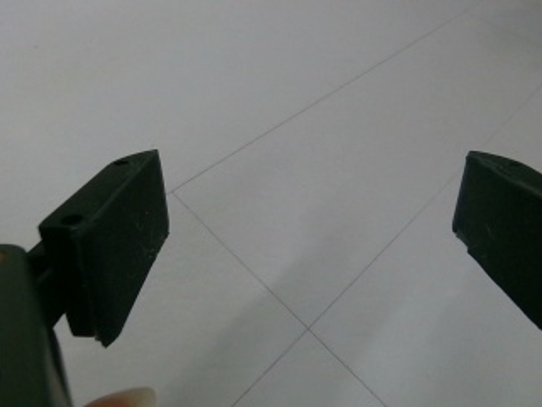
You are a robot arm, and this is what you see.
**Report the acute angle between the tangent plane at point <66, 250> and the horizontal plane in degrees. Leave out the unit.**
58

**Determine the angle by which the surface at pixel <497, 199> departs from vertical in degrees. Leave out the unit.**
1

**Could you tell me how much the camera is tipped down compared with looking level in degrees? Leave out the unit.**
53

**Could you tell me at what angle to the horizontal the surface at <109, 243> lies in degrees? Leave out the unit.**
80

